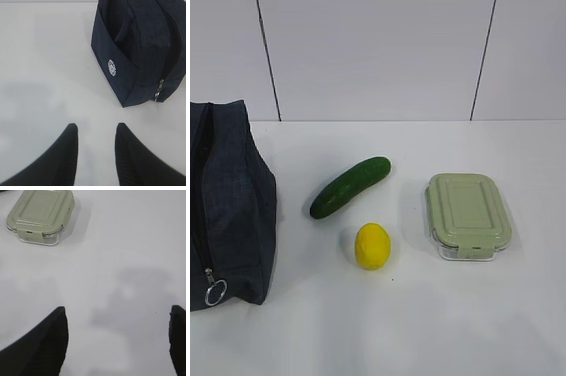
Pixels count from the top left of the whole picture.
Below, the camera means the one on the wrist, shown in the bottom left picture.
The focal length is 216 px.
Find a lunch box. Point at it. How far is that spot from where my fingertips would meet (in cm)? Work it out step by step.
Where the fingertips would meet: at (117, 320), depth ~ 12.1 cm
Lunch box: at (42, 212), depth ~ 40.9 cm
Ahead = object depth - fingertip depth = 40.9 - 12.1 = 28.8 cm
Right of the fingertips ~ -14.4 cm
Down from the fingertips ~ -14.4 cm
Straight-line distance = sqrt(ahead**2 + right**2 + down**2) = sqrt(28.8**2 + (-14.4)**2 + (-14.4)**2) = 35.3 cm
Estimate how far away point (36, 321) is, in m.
0.347
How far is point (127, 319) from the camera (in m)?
0.362
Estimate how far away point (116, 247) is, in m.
0.452
